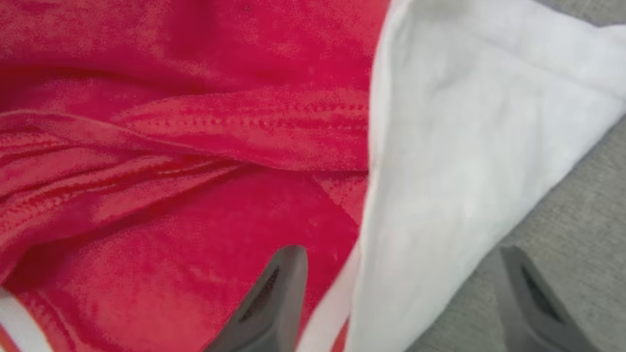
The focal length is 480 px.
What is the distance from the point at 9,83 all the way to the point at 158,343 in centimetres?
8.7

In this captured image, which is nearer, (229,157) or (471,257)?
(471,257)

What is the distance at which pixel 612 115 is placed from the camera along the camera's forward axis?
15.1cm

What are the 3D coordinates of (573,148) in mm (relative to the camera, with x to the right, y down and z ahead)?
(87, -10, 148)

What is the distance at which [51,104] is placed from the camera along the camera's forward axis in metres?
0.15

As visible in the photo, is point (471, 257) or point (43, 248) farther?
point (43, 248)

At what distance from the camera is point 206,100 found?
14.7cm

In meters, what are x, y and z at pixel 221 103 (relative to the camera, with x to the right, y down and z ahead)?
(-0.026, -0.021, 0.147)

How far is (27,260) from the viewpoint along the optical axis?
0.527 ft

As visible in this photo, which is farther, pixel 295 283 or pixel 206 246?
pixel 206 246

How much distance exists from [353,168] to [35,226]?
0.10 meters

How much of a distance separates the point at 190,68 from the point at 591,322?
14.9cm

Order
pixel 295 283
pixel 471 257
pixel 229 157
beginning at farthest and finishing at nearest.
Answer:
pixel 229 157
pixel 471 257
pixel 295 283

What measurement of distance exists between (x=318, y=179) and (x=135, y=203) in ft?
0.18

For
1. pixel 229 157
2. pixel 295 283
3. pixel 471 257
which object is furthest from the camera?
pixel 229 157

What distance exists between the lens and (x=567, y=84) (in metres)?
0.15

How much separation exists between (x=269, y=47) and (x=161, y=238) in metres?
0.07

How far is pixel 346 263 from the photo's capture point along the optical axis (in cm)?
14.2

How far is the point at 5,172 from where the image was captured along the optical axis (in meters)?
0.15

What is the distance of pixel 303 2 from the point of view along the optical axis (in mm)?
148

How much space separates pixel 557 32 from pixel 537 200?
55mm

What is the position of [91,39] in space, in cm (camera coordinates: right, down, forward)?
(-5.9, -3.7, 14.2)

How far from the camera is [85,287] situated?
158 mm
